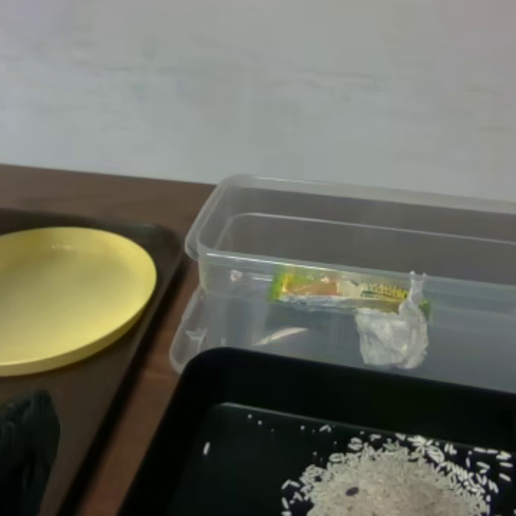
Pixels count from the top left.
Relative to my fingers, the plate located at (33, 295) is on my left.
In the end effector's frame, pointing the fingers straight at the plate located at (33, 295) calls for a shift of 7.9 inches left and 4.5 inches down.
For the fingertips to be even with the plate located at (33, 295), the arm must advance 10.1 inches.
